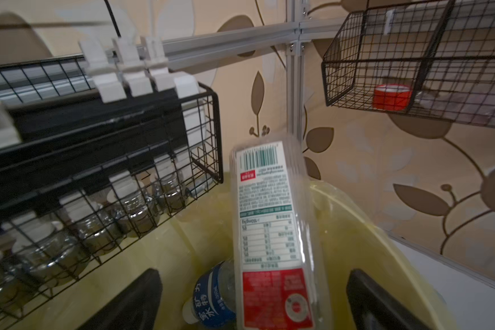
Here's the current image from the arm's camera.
spatial distance the bin located at <187, 245> to the bottle located at <99, 233>: 13.5 cm.
true length of the bottle located at <99, 233>: 4.4 cm.
camera range to the bin located at <187, 245>: 24.8 cm.
